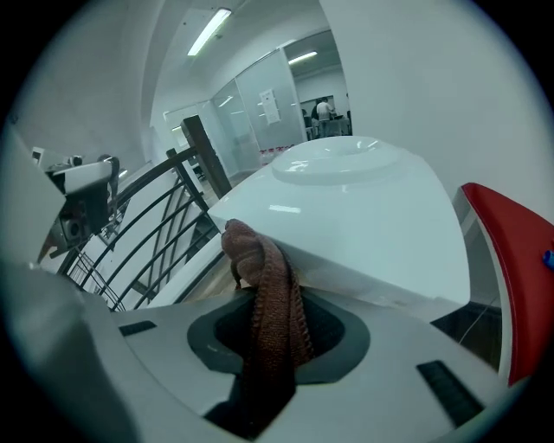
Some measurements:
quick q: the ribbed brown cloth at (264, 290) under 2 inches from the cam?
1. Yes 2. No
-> 2
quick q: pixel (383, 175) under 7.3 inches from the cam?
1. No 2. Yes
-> 2
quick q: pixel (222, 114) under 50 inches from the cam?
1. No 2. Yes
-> 1
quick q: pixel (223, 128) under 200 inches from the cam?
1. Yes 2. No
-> 1
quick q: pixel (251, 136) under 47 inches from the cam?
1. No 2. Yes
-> 1
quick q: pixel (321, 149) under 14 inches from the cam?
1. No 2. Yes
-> 2
